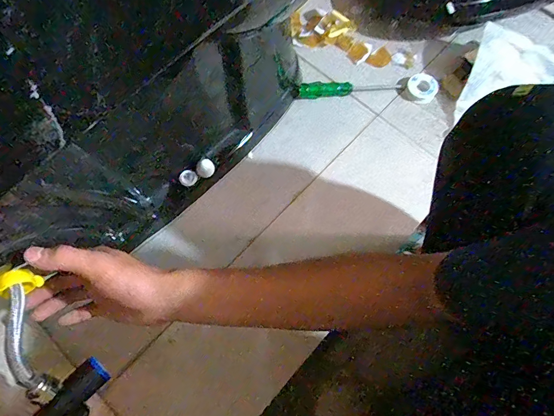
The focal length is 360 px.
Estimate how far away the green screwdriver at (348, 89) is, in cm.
63.6
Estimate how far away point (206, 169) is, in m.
0.536
